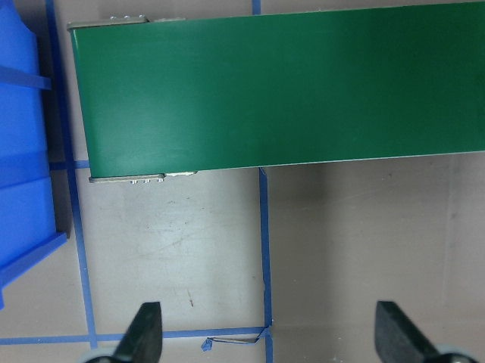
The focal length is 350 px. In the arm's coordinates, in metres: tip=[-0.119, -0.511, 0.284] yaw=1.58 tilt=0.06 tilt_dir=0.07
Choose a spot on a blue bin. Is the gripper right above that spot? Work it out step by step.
Blue bin: pixel (29, 237)
Going straight down, the gripper lands at: (253, 191)
Gap right in the picture: about -0.247 m
Gap up in the picture: about -0.036 m
Picture right, in the arm's axes = (cos(yaw), sin(yaw)) = (cos(1.58), sin(1.58)) = (-0.009, 1.000)
Picture up, in the arm's axes = (-sin(yaw), cos(yaw)) = (-1.000, -0.009)
Move = gap right * picture right + gap up * picture up = -0.247 * (-0.009, 1.000) + (-0.036) * (-1.000, -0.009) = (0.038, -0.247) m
Target = tip + move = (-0.119, -0.511) + (0.038, -0.247) = (-0.081, -0.758) m
Distance to move = sqrt(0.038^2 + (-0.247)^2) = 0.250 m
Lined up (within 0.02 m)? 0.250 >= 0.02, so no
